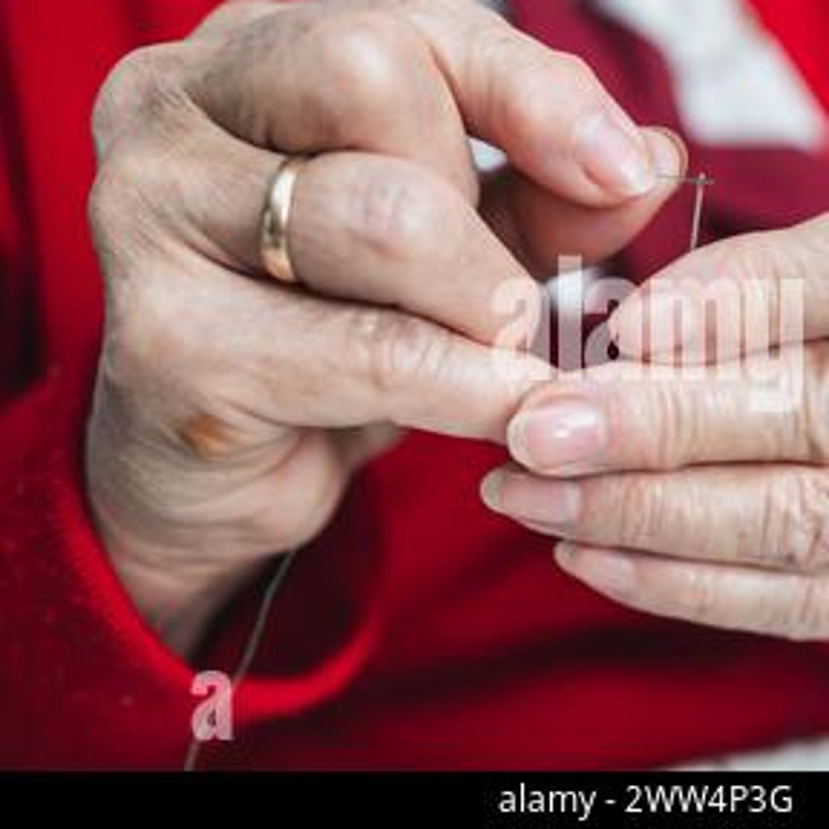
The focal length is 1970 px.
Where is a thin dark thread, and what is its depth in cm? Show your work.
Location: (251, 646)
Opposite edges: (188, 769), (295, 551)
Apparent size = sqrt((295 - 188)^2 + (769 - 551)^2) = 243 px
Physical size ≈ 4.9 cm
Depth = focal length * physical size / apparent size = 1970 * 4.9 / 243 = 39.7 cm
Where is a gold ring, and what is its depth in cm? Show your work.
Location: (280, 223)
Opposite edges: (274, 277), (286, 159)
Apparent size = sqrt((286 - 274)^2 + (277 - 159)^2) = 119 px
Physical size ≈ 1.9 cm
Depth = focal length * physical size / apparent size = 1970 * 1.9 / 119 = 31.5 cm
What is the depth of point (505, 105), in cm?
32.3
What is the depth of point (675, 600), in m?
0.377
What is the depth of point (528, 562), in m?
0.433
